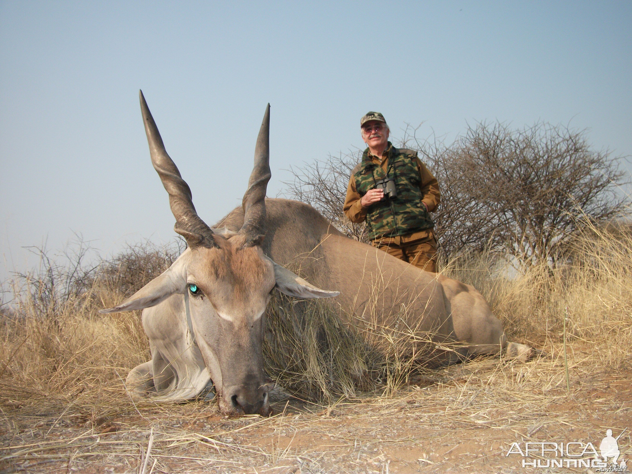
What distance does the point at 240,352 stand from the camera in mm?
2818

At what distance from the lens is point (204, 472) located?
218 cm

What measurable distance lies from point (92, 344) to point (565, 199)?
7.57 m

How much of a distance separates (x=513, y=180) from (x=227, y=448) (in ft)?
24.9

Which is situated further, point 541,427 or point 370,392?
point 370,392

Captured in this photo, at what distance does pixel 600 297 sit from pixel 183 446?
4150 millimetres

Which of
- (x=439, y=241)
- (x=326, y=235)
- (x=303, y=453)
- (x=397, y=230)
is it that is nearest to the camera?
(x=303, y=453)

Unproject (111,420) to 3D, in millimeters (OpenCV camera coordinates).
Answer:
(-1167, 1046, 2906)

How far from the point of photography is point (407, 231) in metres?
5.50

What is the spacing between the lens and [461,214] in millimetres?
8344

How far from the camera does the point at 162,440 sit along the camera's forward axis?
2451mm

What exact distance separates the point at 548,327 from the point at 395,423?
11.6 ft

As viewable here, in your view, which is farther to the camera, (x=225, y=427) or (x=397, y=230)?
(x=397, y=230)

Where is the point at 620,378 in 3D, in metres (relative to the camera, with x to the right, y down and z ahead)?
(2.06, 0.95, 3.44)

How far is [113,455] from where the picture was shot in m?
2.31

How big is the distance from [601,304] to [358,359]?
264 cm

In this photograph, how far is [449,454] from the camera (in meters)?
2.31

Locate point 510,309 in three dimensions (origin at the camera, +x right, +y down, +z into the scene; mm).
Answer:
(2280, 844, 5949)

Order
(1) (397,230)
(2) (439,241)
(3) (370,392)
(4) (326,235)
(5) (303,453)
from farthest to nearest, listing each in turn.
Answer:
(2) (439,241), (1) (397,230), (4) (326,235), (3) (370,392), (5) (303,453)

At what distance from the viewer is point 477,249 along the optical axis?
8.48 m

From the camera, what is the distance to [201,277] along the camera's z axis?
9.67 feet

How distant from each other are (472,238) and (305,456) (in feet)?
22.5

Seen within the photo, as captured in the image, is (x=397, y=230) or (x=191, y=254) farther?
(x=397, y=230)
